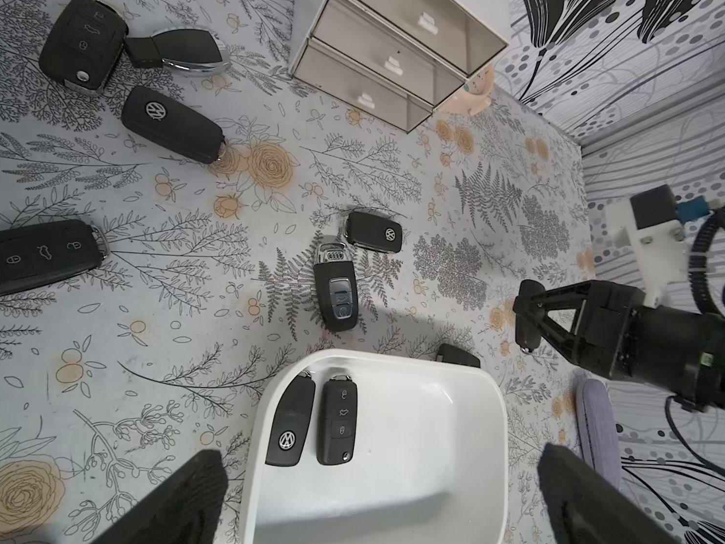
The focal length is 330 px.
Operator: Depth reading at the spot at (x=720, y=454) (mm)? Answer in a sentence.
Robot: It's 514mm away.
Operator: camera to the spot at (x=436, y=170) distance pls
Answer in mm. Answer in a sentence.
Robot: The depth is 429mm.
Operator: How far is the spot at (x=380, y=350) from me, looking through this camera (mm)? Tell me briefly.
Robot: Depth: 340mm.
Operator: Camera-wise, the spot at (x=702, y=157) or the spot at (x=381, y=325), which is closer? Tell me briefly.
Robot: The spot at (x=381, y=325), it seems.
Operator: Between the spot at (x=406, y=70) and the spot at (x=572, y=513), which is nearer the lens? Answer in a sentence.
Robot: The spot at (x=572, y=513) is closer to the camera.
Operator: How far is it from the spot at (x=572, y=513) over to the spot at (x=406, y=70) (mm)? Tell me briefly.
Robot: Around 342mm.
